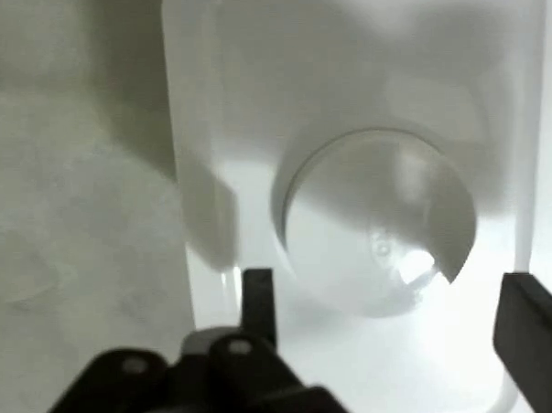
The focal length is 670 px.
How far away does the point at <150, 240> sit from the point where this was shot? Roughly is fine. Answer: The camera depth at the point at <150, 240> is 14 inches.
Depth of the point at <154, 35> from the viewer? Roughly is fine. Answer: The camera sees the point at <154, 35> at a depth of 13 inches.
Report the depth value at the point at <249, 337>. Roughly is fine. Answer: From the look of it, the point at <249, 337> is 5 inches from the camera.
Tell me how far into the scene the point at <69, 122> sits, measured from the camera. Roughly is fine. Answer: The z-distance from the camera to the point at <69, 122> is 13 inches.
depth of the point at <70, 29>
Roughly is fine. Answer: Measured from the camera, the point at <70, 29> is 13 inches away.
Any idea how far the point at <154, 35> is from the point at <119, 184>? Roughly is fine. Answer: The real-world distance between the point at <154, 35> and the point at <119, 184> is approximately 3 inches.
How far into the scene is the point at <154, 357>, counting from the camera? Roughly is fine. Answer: The camera depth at the point at <154, 357> is 5 inches.
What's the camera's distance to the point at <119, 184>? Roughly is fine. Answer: The point at <119, 184> lies at roughly 13 inches from the camera.
